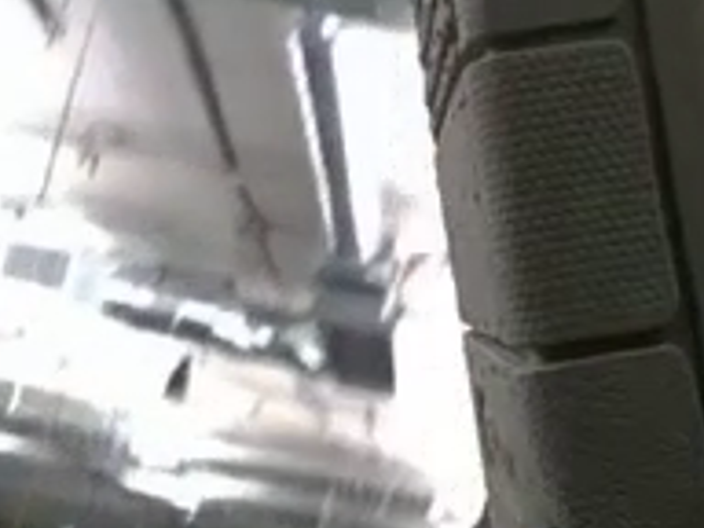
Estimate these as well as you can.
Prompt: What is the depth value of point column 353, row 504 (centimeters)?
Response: 556.2 cm

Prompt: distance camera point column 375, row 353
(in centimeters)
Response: 556.1 cm

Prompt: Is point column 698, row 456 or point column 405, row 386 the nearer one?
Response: point column 698, row 456

